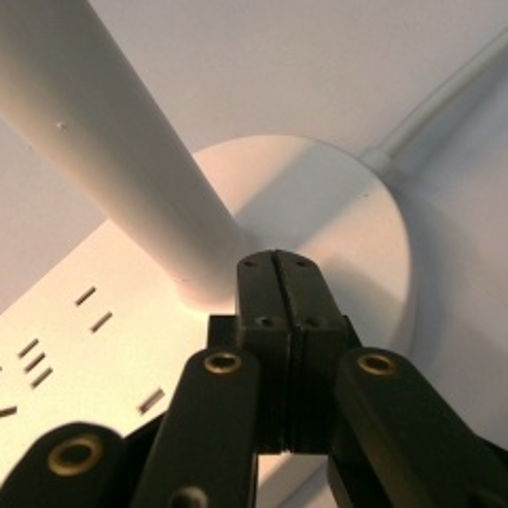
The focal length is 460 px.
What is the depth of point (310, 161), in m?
0.14
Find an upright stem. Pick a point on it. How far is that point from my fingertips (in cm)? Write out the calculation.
Where the fingertips would meet: pixel (261, 289), depth: about 11.2 cm
Upright stem: pixel (53, 117), depth: about 7.0 cm
Ahead = object depth - fingertip depth = 7.0 - 11.2 = -4.2 cm
Right of the fingertips: about -3.5 cm
Down from the fingertips: about -2.9 cm
Distance = sqrt(ahead^2 + right^2 + down^2) = sqrt((-4.2)^2 + (-3.5)^2 + (-2.9)^2) = 6.2 cm
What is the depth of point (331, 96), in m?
0.19
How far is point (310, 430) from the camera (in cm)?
7.7
